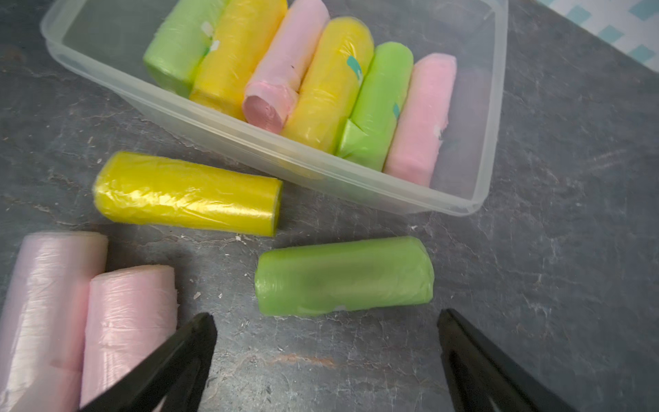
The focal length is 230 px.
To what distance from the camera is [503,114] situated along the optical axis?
0.979 ft

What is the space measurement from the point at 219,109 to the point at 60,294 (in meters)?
0.162

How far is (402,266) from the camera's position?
0.190m

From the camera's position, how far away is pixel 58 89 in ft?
0.728

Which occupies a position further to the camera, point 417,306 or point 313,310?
point 417,306

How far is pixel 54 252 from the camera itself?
0.155 m

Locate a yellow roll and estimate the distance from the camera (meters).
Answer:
(185, 195), 0.173 meters

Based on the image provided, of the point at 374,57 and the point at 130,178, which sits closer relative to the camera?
the point at 130,178

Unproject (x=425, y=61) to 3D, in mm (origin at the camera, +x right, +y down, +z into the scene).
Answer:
(104, -132, 237)

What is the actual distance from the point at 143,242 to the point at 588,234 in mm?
483

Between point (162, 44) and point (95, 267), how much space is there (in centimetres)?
17.3

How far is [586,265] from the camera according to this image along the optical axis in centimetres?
26.7

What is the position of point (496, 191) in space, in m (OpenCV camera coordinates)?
(0.201, -0.009, 0.270)

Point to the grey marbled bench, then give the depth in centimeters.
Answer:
(570, 249), 26.8 centimeters

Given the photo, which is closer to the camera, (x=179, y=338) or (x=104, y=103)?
(x=179, y=338)

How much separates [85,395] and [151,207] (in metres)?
0.114

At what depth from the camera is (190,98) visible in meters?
0.198

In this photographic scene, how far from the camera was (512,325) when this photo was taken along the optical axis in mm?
238

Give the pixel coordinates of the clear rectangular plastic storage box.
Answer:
[495,100]

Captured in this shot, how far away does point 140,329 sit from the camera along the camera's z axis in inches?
6.09

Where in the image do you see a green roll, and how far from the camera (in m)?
[344, 276], 0.181 m
